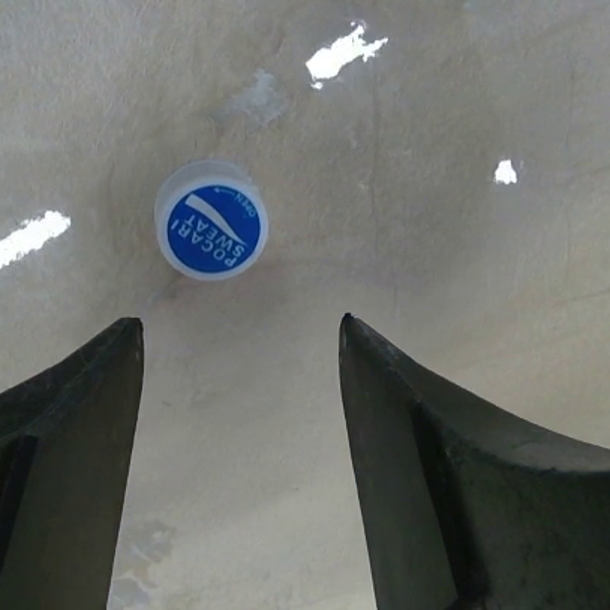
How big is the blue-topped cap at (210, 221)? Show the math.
Real span ≈ 3.2 cm
Opposite edges: (210, 161), (210, 279)
Span in the image = 279 - 161 = 118 px
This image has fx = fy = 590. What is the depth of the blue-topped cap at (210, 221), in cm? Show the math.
Distance = focal length × real span / span in the image = 590 × 3.2 / 118 = 16.0 cm
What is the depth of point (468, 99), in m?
0.165
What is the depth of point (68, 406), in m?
0.088
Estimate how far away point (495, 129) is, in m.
0.170
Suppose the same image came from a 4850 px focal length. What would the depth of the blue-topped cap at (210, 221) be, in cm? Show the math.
Distance = focal length × real span / span in the image = 4850 × 3.2 / 118 = 131.5 cm
